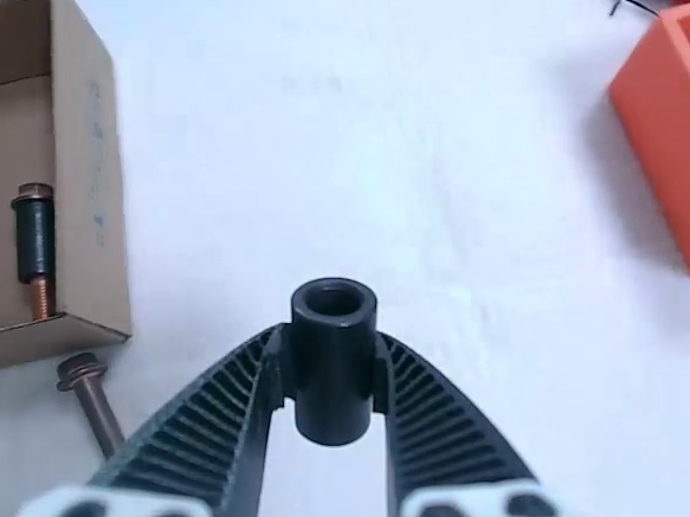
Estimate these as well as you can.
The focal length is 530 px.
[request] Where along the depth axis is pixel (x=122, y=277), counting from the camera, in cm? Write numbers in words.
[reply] Twenty-four centimetres
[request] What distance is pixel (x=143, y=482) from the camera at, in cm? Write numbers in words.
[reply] Eight centimetres
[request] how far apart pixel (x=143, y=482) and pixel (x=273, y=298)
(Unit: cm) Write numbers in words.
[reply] Sixteen centimetres
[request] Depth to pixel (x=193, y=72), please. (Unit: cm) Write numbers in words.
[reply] Twenty-eight centimetres
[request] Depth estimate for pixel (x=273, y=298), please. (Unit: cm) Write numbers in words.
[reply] Twenty-four centimetres
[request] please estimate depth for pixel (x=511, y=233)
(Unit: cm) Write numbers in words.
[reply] Twenty-four centimetres
